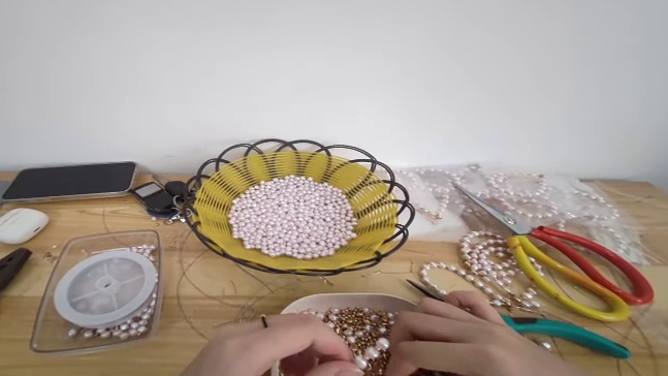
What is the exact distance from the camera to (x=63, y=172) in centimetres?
55.4

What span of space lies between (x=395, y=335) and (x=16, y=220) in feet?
1.224

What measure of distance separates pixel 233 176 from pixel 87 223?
176mm

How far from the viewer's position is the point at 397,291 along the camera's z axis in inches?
12.26

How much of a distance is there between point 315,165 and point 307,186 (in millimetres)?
37

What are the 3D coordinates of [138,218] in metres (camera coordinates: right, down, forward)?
(-0.217, 0.046, 0.322)

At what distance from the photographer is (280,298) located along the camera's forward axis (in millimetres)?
283

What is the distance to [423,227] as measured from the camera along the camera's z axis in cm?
38.4

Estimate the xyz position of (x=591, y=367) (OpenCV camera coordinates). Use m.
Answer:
(0.185, 0.177, 0.302)

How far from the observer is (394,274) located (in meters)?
0.326

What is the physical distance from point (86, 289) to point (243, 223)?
15.9 centimetres

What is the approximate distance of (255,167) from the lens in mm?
368

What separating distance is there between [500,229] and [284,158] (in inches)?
9.94

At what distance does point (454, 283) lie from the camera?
335 millimetres

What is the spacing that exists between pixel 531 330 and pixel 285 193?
0.251 metres

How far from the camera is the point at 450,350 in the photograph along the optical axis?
0.702 feet

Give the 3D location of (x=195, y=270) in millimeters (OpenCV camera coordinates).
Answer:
(-131, 105, 288)

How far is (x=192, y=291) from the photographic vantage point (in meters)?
0.272
